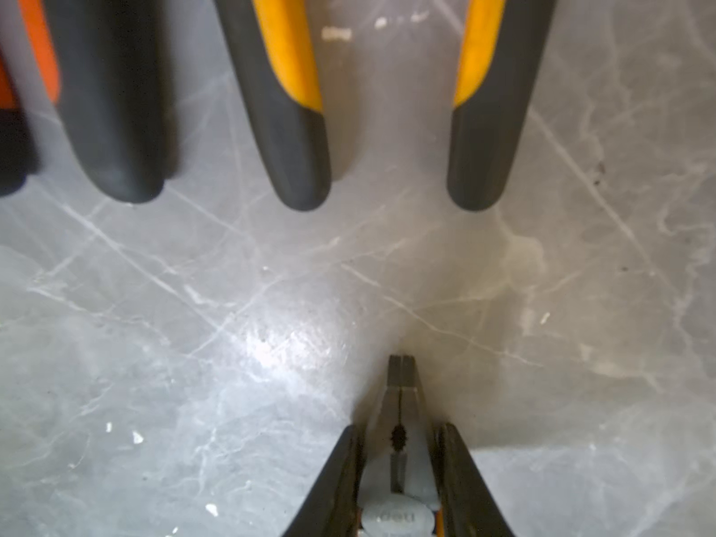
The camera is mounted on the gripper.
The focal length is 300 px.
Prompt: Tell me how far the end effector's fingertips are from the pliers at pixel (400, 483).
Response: It measures 15 mm.

